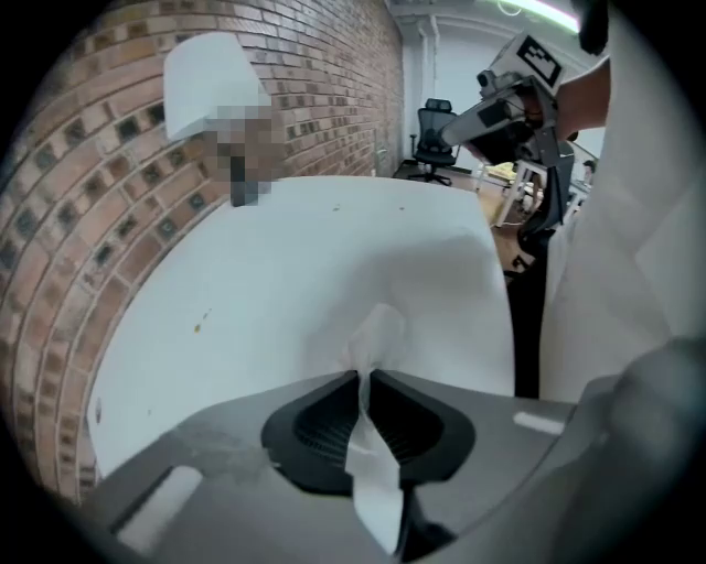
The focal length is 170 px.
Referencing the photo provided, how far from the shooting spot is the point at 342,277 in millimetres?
166

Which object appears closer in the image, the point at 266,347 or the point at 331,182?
the point at 266,347

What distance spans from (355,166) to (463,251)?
3.853 feet

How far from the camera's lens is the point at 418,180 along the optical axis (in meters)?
2.099

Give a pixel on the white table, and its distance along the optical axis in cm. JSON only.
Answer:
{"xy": [265, 275], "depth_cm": 17.7}

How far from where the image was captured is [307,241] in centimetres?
20.6

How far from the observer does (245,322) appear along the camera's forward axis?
0.471 ft

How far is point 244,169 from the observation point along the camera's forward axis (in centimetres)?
29.3

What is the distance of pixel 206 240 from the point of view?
0.250 m

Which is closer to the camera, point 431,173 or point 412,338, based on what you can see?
point 412,338

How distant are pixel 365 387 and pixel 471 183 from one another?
3256 millimetres

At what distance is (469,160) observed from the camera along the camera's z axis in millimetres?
2152

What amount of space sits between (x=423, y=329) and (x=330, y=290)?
9.0 centimetres

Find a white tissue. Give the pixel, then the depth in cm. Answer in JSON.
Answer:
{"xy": [374, 336], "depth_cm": 12.7}

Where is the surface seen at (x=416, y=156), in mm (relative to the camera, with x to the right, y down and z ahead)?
(706, -1611, 1683)

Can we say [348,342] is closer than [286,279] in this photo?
Yes

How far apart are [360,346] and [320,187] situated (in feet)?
1.083

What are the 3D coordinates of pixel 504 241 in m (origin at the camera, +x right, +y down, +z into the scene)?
(1.424, -0.449, 1.296)

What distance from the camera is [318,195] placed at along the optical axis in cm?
29.1
